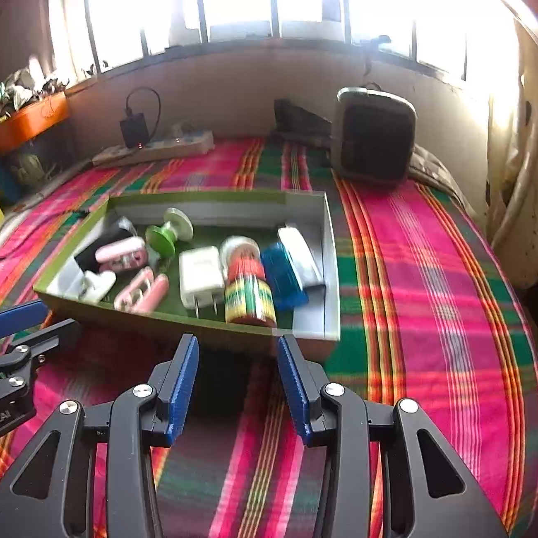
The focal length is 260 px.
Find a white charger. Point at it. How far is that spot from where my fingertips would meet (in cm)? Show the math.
Where the fingertips would meet: at (237, 347), depth ≈ 12.9 cm
White charger: at (201, 277), depth ≈ 18.1 cm
Ahead = object depth - fingertip depth = 18.1 - 12.9 = 5.2 cm
Right of the fingertips ≈ -2.6 cm
Down from the fingertips ≈ -3.7 cm
Straight-line distance = sqrt(ahead^2 + right^2 + down^2) = sqrt(5.2^2 + (-2.6)^2 + (-3.7)^2) = 6.9 cm
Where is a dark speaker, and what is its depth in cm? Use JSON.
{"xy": [373, 126], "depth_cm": 24.3}
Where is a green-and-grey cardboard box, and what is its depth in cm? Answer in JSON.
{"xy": [254, 213], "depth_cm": 24.6}
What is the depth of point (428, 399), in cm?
11.8
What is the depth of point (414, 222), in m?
0.244
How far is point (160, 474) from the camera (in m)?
0.110
